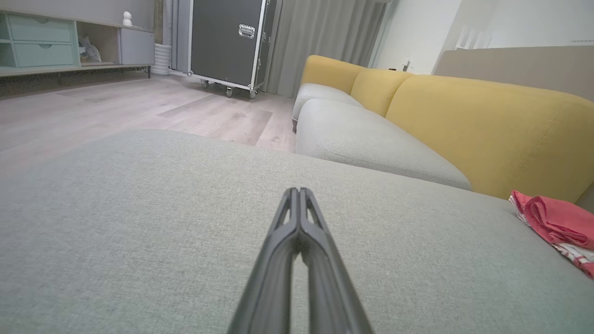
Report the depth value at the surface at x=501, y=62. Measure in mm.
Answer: 1120
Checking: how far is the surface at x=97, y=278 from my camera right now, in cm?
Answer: 16.5
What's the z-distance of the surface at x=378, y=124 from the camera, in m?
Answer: 1.073
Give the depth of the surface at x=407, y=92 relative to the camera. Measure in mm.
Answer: 1415
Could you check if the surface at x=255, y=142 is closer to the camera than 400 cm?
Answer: yes
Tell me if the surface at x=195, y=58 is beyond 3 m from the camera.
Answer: no
